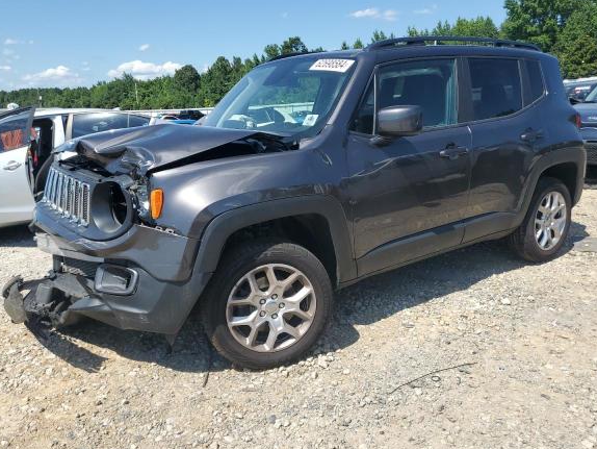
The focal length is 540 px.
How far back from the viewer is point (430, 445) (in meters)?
2.67

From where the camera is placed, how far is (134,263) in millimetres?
2976

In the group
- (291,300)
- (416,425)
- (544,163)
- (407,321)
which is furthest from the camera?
(544,163)

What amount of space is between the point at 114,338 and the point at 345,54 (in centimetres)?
259

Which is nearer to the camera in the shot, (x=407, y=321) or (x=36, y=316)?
(x=36, y=316)

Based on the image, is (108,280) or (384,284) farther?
(384,284)

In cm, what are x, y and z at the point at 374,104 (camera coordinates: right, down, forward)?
(53, -82, 374)

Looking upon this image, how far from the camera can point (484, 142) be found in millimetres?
4279

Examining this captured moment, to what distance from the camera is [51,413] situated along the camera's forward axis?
3013 mm

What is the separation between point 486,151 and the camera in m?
4.28

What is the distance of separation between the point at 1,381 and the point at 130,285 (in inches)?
45.5

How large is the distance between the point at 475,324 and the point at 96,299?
8.52 feet

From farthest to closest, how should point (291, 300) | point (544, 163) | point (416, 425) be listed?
point (544, 163) → point (291, 300) → point (416, 425)

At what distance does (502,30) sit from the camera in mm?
68430

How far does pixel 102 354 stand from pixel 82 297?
67 cm

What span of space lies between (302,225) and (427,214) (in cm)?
103

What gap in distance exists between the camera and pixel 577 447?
259 centimetres

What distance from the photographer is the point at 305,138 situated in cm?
350

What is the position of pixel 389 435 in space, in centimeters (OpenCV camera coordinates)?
(46, 107, 275)

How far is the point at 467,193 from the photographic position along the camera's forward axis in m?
4.20

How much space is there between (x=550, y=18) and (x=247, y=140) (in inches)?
2791

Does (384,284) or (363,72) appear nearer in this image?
(363,72)

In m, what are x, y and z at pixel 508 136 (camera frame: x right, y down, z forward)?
(1.73, -0.72, 4.46)
